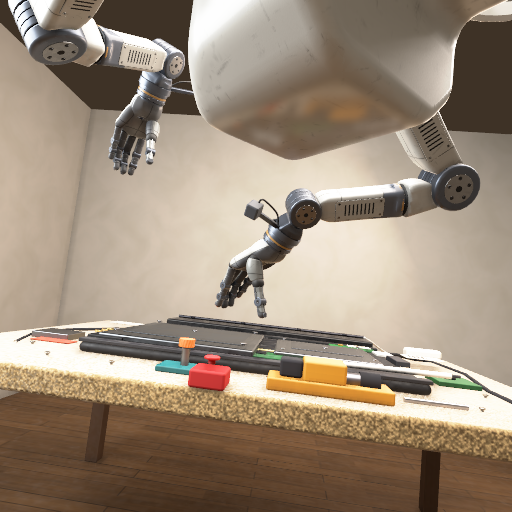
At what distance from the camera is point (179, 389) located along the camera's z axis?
0.910 meters

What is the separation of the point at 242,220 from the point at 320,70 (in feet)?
10.254

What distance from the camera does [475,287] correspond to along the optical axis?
10.422ft

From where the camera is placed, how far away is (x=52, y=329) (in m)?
1.447

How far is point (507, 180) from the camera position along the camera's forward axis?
10.667ft

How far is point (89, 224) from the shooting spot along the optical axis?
3.551 m

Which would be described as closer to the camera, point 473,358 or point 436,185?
point 436,185

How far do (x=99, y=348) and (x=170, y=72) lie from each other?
84.5 centimetres

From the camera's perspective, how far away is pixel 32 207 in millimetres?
3009

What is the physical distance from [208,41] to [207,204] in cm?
315.3

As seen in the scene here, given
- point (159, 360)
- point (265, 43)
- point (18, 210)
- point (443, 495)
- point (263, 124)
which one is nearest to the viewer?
point (265, 43)

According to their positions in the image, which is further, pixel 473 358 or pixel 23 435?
pixel 473 358

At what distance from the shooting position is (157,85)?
75.9 centimetres

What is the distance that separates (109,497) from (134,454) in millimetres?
460

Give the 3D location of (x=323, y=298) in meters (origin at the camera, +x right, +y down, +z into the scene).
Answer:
(0.584, 0.368, 3.280)

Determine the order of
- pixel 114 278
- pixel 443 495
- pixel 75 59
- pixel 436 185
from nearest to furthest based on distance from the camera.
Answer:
pixel 75 59, pixel 436 185, pixel 443 495, pixel 114 278

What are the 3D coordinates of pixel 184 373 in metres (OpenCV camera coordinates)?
(-0.194, 0.319, 1.027)

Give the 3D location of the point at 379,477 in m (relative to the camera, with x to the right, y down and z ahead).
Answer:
(0.725, 1.300, 2.223)

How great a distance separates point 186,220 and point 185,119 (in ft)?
3.192

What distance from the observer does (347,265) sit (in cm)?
329.3

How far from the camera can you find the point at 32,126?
2923 mm

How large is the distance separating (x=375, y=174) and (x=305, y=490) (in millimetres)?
2519

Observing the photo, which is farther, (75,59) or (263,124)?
(75,59)
